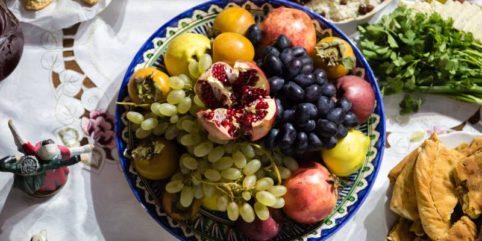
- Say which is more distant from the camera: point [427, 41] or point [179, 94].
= point [427, 41]
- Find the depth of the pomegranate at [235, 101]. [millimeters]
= 943
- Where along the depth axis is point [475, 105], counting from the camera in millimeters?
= 1141
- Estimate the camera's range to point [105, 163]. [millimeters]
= 1075
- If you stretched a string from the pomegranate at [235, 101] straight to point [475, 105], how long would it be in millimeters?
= 469
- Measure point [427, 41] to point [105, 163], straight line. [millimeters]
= 583
